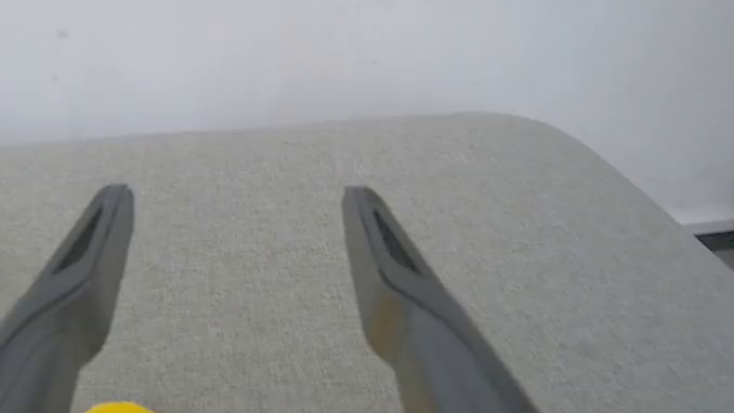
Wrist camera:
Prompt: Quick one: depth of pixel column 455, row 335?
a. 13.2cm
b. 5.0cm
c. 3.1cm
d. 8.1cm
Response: d

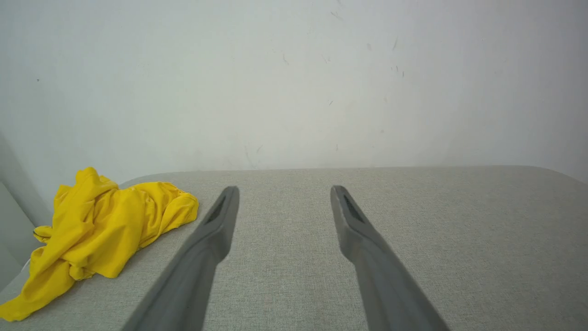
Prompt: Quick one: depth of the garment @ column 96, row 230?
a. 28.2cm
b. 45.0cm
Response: a

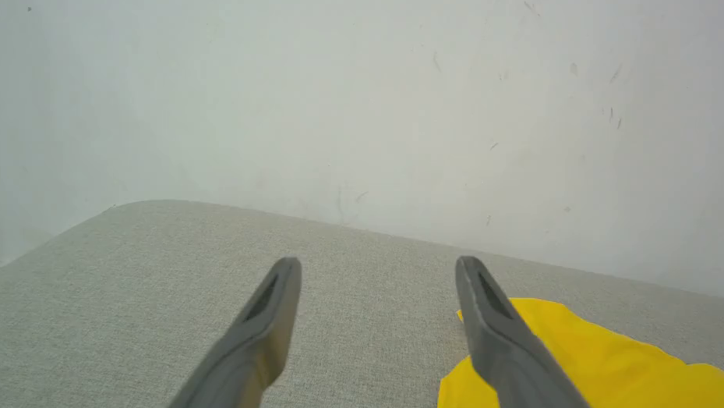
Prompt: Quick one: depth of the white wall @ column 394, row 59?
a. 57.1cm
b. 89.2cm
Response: a

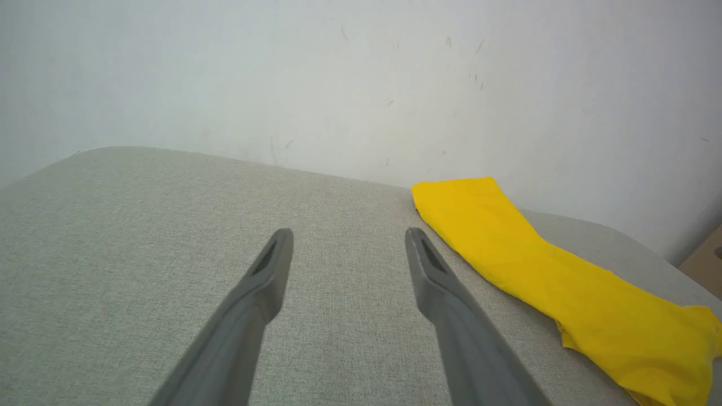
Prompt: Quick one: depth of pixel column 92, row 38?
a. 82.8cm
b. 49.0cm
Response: b

